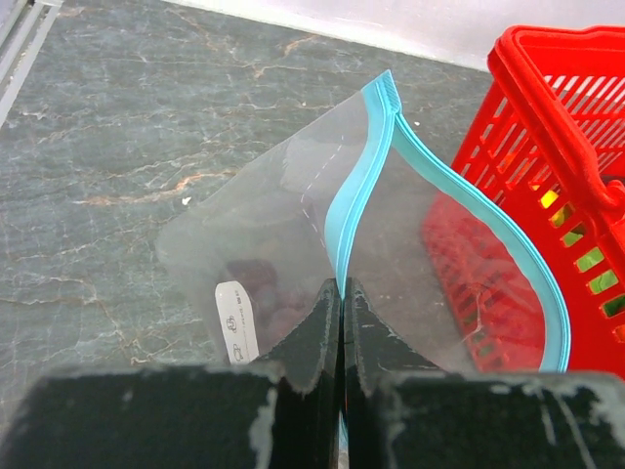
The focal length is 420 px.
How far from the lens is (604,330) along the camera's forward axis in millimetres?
245

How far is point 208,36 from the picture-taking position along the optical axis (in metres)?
0.572

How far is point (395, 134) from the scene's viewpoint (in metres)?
0.144

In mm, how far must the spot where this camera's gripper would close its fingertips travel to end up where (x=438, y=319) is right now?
306

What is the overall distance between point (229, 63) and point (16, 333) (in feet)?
1.252

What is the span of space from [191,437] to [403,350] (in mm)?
61

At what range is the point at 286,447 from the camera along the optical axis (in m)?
0.041

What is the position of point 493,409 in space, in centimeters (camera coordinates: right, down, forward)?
(1.4, 1.3, 3.0)

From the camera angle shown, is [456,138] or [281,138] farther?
[456,138]

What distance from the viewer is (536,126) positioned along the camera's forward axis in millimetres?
259

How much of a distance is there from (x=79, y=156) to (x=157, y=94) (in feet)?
0.387

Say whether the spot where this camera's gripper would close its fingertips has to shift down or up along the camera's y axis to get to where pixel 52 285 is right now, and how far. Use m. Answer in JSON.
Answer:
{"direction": "down", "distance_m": 0.025}

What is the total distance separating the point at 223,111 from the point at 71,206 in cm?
19.5

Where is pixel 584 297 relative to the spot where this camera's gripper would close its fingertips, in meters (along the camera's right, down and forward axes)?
(0.164, 0.022, 0.108)

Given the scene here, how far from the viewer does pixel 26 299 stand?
36.8cm

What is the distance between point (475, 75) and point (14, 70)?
61.9 cm

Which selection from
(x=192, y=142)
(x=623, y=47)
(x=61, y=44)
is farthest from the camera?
(x=61, y=44)

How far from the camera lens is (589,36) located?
305mm

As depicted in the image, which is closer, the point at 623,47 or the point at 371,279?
the point at 623,47

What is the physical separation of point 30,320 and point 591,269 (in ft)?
1.375

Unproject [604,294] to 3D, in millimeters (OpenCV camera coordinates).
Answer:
(177, 36, 240)

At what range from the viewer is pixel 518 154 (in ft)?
0.966

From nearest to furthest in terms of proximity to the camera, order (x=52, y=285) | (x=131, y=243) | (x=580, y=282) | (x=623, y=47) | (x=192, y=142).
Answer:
(x=580, y=282), (x=623, y=47), (x=52, y=285), (x=131, y=243), (x=192, y=142)

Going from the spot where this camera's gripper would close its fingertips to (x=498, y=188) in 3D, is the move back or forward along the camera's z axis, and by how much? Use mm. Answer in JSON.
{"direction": "forward", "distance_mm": 176}

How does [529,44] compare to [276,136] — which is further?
[276,136]

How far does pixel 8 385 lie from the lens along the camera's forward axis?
0.335 meters

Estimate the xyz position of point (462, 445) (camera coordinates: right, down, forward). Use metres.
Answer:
(0.011, 0.015, 0.029)
